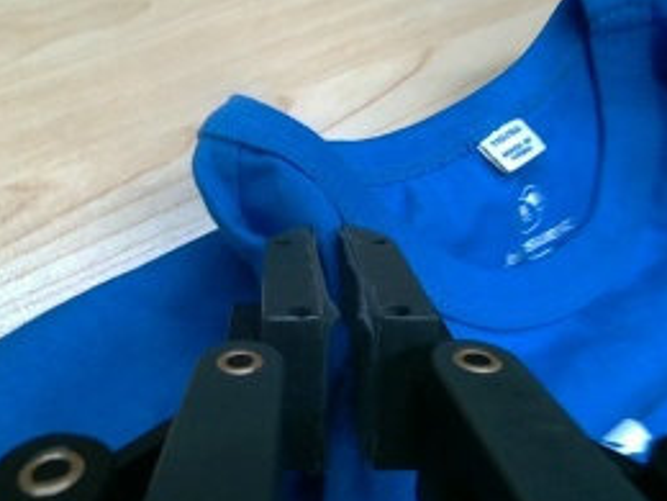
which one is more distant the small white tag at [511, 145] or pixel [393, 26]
Pixel [393, 26] is further away.
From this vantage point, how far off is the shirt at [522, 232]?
Maybe 16.3 centimetres.
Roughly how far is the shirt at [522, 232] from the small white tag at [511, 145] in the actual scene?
About 2.5 centimetres.
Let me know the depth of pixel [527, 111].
Close to 17.1 centimetres.
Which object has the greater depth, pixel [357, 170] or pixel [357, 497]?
I think pixel [357, 170].
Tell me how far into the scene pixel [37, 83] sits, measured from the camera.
Looks like 15.7 centimetres.
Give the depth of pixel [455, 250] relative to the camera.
Roughly 15.4 centimetres from the viewpoint.
